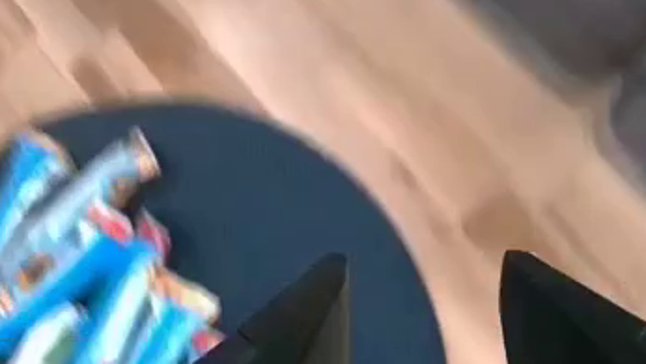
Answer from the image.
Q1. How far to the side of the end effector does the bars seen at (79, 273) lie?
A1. I'd say 19 centimeters to the left.

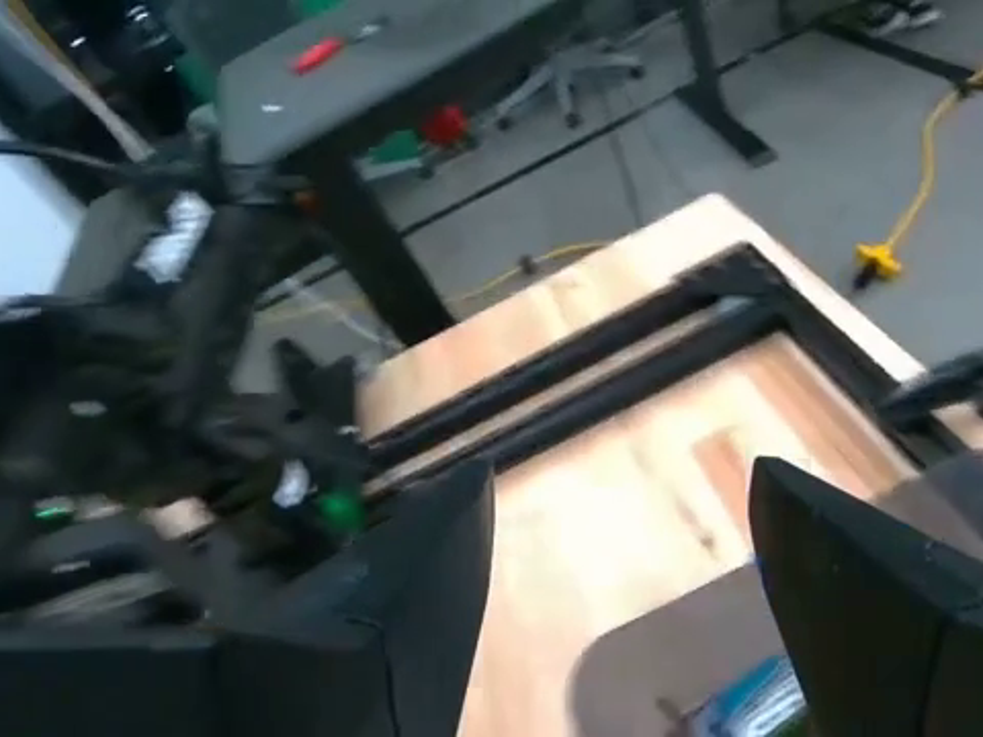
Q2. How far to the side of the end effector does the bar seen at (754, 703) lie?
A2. I'd say 7 centimeters to the right.

